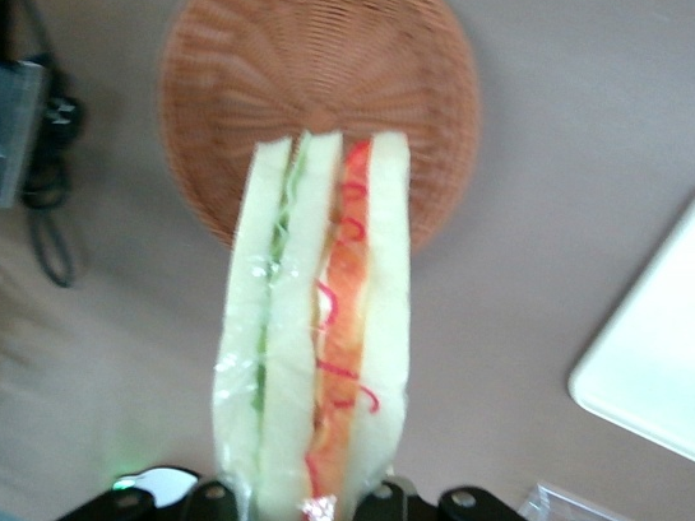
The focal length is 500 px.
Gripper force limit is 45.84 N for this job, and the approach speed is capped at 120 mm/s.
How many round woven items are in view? There is one round woven item.
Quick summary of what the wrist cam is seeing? A wrapped sandwich is held up close to the camera over a grey surface, with a round woven item behind it, a white flat object at the right and a black cable at the left.
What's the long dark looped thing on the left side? A black cable
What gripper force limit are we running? 45.84 N
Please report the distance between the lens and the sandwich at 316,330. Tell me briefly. It's roughly 111 millimeters from the lens.
